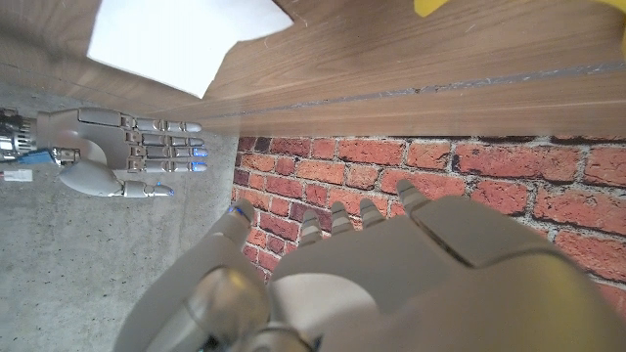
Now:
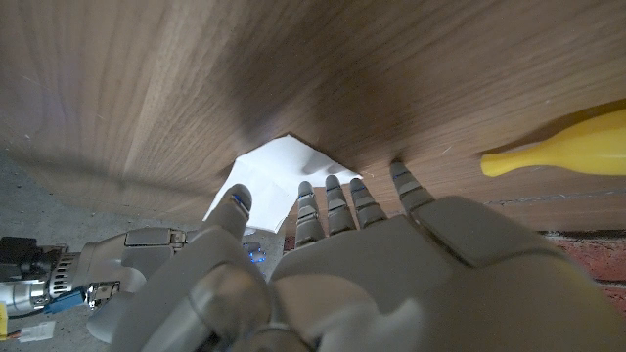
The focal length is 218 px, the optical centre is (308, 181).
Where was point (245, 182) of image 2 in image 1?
[140, 5]
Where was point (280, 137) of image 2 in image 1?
out of view
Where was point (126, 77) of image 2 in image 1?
out of view
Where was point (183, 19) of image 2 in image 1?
out of view
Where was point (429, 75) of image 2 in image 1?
out of view
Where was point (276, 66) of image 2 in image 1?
out of view
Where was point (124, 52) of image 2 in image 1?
out of view
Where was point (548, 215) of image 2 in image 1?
[473, 112]
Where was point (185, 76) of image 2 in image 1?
out of view
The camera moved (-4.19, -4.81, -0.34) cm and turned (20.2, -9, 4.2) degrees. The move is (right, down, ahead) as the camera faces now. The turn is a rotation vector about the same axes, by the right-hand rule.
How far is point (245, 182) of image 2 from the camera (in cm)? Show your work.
In image 1: (140, 5)
Lens distortion: small, but non-square pixels can throw off triangulation
Estimated depth ~ 22.1 cm
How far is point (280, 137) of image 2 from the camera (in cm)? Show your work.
In image 1: out of view, so can't triangulate
Estimated depth ~ 16.3 cm
